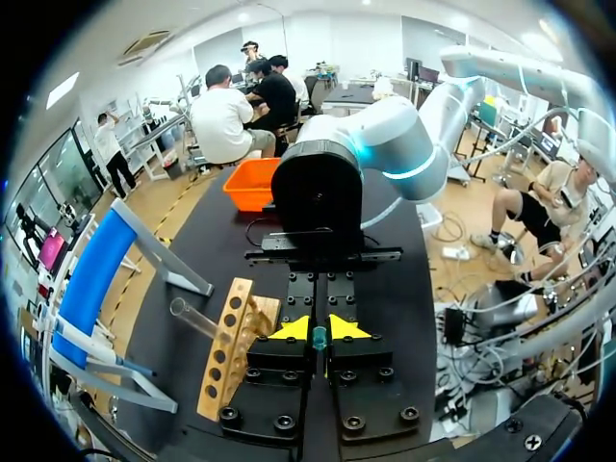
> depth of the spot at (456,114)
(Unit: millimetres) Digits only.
250
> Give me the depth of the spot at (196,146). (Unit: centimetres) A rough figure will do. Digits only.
216
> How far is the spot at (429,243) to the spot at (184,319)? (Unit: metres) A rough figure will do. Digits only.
1.53
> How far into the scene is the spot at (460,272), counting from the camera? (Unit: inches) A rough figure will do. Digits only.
46
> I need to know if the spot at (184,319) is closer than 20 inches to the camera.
Yes.
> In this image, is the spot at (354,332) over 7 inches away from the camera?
No.
